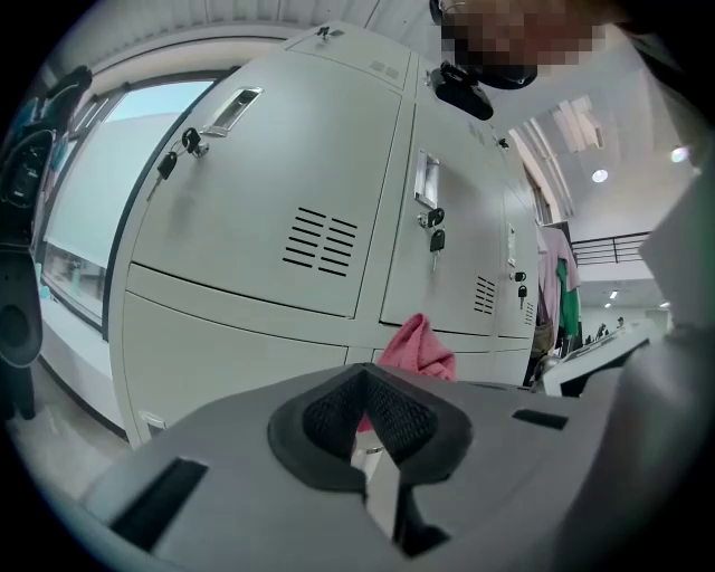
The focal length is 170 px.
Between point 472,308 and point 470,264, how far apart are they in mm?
74

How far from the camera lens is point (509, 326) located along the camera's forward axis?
1.010ft

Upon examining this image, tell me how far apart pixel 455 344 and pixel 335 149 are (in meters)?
0.32

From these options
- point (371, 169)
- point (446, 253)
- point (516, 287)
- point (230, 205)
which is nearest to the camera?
point (230, 205)

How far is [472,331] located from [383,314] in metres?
0.18

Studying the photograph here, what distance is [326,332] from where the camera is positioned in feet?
0.54

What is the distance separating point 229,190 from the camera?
133 mm

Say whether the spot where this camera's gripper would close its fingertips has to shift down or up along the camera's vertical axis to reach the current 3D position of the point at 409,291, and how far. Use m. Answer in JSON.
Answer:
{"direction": "up", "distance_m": 0.045}

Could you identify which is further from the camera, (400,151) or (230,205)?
(400,151)

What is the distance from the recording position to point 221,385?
12.4cm

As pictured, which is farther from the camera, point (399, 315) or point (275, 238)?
point (399, 315)

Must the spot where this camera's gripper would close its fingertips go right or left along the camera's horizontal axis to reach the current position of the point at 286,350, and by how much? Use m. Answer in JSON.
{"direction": "left", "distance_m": 0.079}

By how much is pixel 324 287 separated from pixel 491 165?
509 mm

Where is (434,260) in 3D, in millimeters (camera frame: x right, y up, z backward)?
(101, 31, -217)

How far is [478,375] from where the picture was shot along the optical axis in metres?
0.26

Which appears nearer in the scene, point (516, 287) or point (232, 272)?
point (232, 272)

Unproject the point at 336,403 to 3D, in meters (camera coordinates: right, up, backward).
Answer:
(-0.012, -0.062, -0.076)

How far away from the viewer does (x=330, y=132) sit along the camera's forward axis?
17.1 centimetres

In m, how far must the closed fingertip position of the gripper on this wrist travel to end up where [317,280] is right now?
0.09

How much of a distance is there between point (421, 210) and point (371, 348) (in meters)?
0.19

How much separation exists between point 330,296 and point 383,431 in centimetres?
12.3

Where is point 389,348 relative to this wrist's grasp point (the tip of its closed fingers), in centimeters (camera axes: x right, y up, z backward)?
(2.0, -0.6, -4.0)

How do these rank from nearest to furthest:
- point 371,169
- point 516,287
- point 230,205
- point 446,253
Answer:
1. point 230,205
2. point 371,169
3. point 446,253
4. point 516,287

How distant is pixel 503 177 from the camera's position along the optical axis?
342mm

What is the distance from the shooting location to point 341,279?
0.566 feet

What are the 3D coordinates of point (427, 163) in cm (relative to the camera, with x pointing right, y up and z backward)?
(10.7, 19.1, -22.4)

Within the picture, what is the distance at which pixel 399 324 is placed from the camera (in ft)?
0.64
